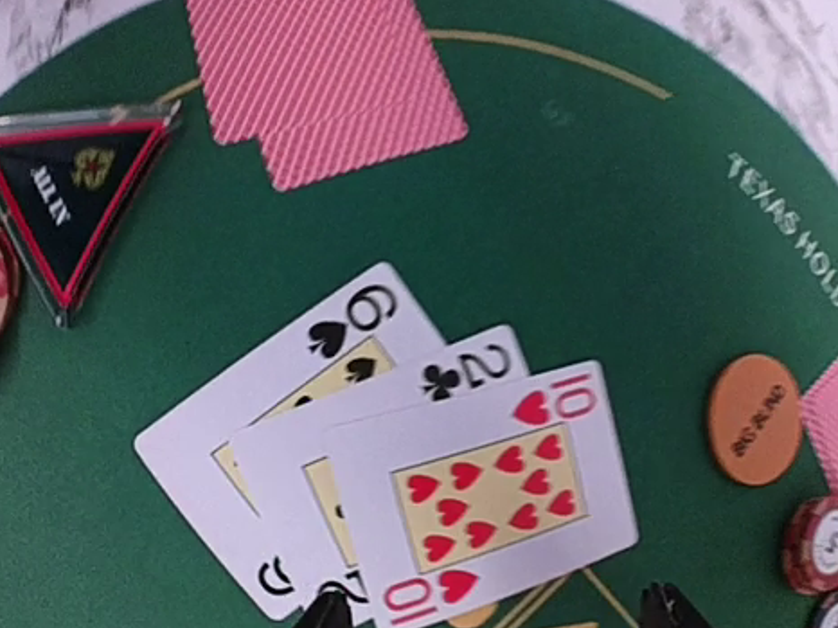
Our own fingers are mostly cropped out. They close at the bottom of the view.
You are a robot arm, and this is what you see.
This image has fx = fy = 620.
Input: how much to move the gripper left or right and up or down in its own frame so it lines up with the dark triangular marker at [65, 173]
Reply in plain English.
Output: The sideways and vertical offset from the gripper's axis to the dark triangular marker at [65, 173] is 12.0 cm left and 5.9 cm up.
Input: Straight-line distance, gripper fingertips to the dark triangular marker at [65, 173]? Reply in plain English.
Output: The dark triangular marker at [65, 173] lies roughly 15.7 cm from the fingertips.
